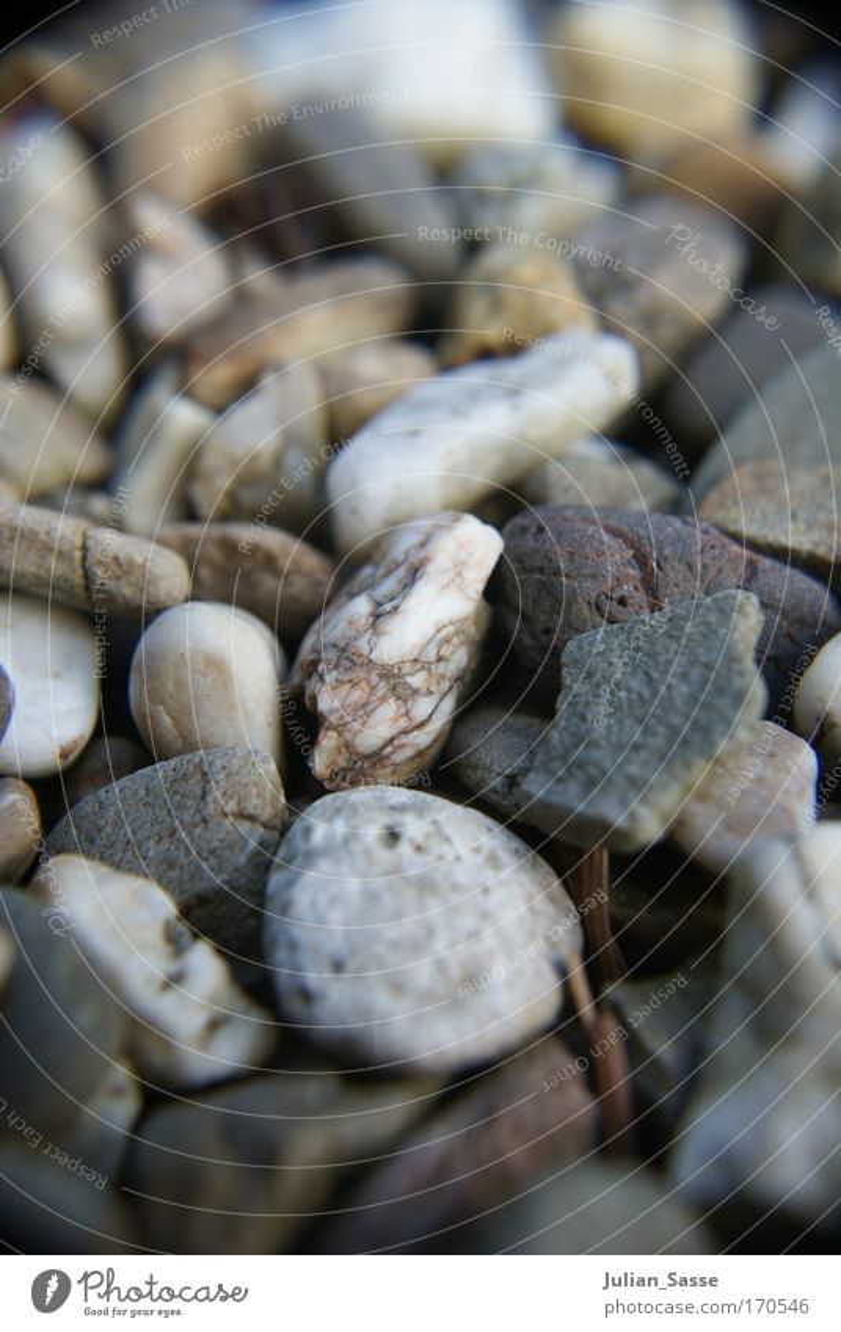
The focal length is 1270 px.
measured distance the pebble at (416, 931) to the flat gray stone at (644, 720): 23 millimeters.
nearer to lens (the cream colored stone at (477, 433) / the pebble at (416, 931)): The pebble.
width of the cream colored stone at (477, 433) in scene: 12 millimeters.
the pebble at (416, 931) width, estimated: 22 millimeters.
